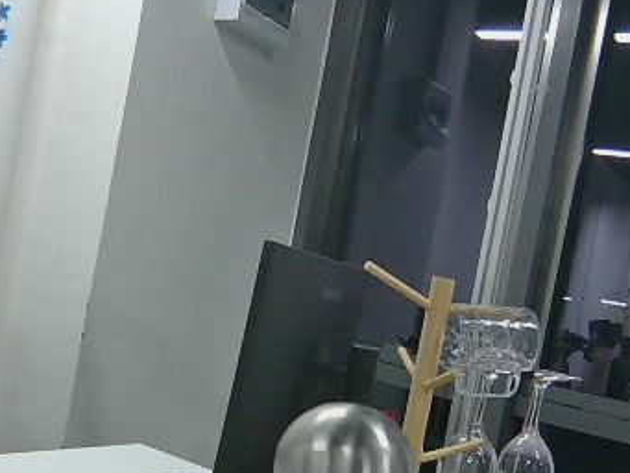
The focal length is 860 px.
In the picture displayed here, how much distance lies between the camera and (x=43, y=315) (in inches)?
93.93

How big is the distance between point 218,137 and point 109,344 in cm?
73.8

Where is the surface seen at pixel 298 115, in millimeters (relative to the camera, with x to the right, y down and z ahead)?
(-60, -424, 3073)

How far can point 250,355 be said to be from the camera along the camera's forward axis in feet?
3.177

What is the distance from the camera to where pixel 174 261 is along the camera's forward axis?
2.598 m

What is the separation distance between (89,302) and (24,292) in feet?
0.785

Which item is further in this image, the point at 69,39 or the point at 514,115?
the point at 69,39

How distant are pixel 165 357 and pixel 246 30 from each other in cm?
103.9

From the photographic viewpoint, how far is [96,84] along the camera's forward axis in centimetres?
239.4

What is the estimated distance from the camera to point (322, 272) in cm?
115.7

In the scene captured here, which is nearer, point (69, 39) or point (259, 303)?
point (259, 303)

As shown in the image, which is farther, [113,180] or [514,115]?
[113,180]

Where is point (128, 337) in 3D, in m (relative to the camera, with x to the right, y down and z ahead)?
(-0.543, 0.292, 2.471)

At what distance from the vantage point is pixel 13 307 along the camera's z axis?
243.5 cm

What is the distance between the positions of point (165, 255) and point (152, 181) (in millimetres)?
231

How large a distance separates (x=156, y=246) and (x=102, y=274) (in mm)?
224

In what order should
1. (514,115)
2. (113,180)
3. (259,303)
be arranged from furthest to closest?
(113,180)
(514,115)
(259,303)

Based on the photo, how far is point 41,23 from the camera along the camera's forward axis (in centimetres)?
249.9

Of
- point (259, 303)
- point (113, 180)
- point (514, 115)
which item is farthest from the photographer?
point (113, 180)

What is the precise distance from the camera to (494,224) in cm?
140.9

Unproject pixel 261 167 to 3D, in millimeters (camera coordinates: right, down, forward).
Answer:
(-181, -232, 2916)

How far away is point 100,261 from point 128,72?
0.515 metres

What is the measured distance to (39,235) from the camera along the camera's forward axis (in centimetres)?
242.4
